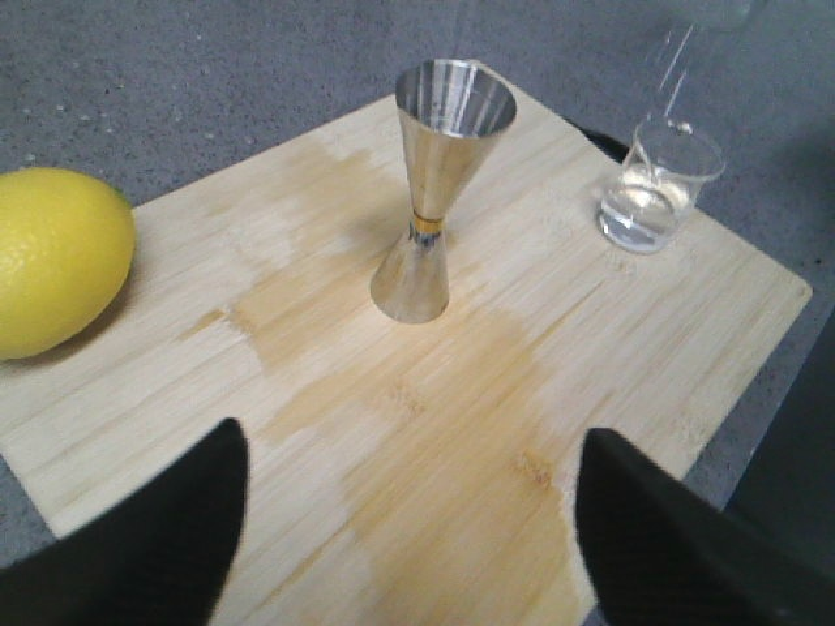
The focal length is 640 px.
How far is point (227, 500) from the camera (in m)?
0.102
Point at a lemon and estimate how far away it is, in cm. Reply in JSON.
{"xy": [52, 258], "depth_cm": 24.1}
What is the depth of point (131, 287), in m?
0.303
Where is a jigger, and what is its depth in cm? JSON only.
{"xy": [433, 189], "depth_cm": 26.2}
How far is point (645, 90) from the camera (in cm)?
53.9
